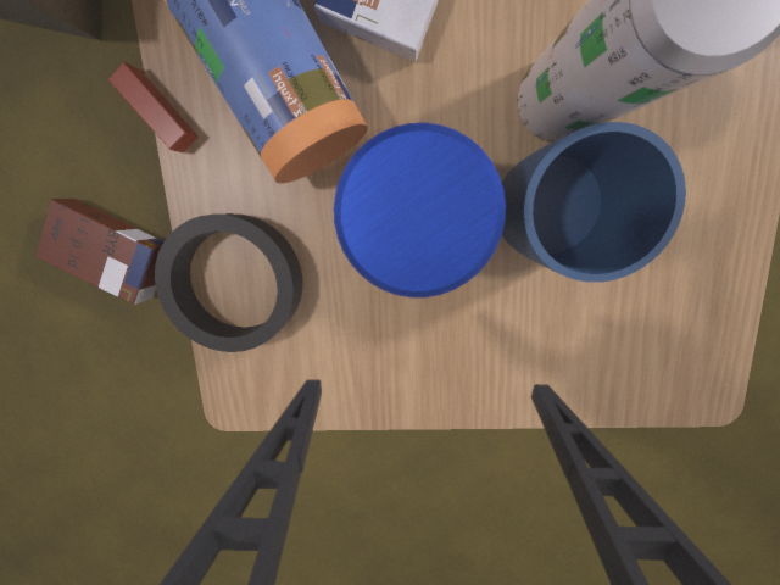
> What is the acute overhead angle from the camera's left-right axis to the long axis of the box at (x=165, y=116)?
50 degrees.
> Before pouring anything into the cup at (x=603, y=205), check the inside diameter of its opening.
0.069 m.
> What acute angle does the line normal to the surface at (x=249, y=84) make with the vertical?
18 degrees.
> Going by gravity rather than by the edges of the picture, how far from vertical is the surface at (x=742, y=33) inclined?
90 degrees.
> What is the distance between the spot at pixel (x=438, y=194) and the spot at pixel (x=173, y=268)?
0.204 m.
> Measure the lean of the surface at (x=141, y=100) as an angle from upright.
90 degrees.
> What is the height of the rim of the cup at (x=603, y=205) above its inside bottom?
0.071 m.
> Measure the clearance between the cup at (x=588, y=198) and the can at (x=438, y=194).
0.017 m.
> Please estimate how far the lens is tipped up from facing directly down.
13 degrees.
